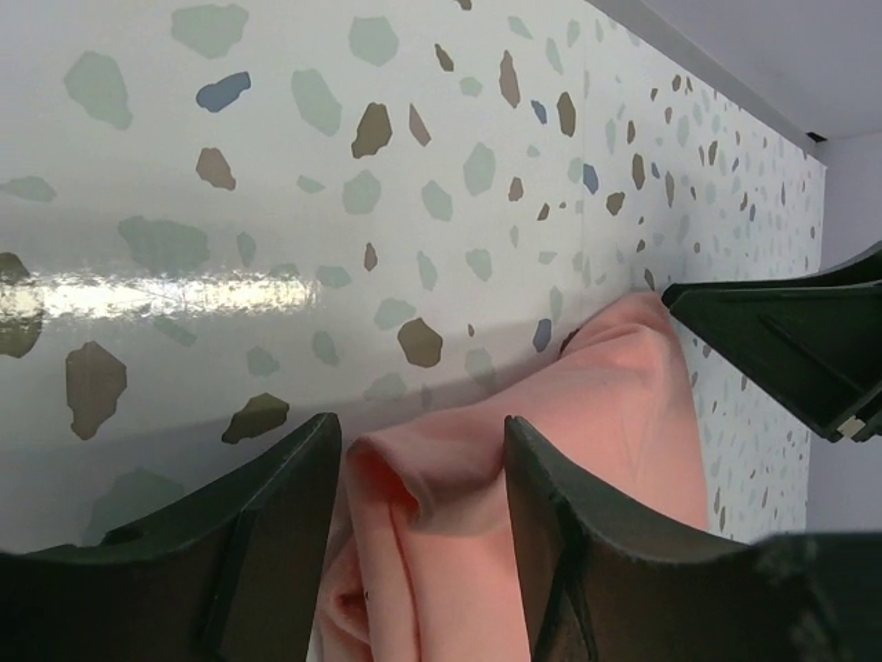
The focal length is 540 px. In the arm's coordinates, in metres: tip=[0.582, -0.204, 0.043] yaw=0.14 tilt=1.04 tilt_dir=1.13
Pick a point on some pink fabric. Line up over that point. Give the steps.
Pink fabric: at (421, 586)
Where the gripper would land: (415, 423)
Gap right in the image ≈ 0.002 m
Gap up in the image ≈ -0.047 m
Image right, in the arm's axes = (cos(yaw), sin(yaw)) = (cos(0.14), sin(0.14)) = (0.990, 0.140)
Image up, in the arm's axes = (-sin(yaw), cos(yaw)) = (-0.140, 0.990)
Move = gap right × image right + gap up × image up = 0.002 × (0.990, 0.140) + (-0.047) × (-0.140, 0.990) = (0.009, -0.046) m
Target = tip + move = (0.582, -0.204) + (0.009, -0.046) = (0.591, -0.250) m
Distance to move = √(0.009² + (-0.046)²) = 0.047 m
Lined up already (within 0.02 m)? 0.047 ≥ 0.02, so no
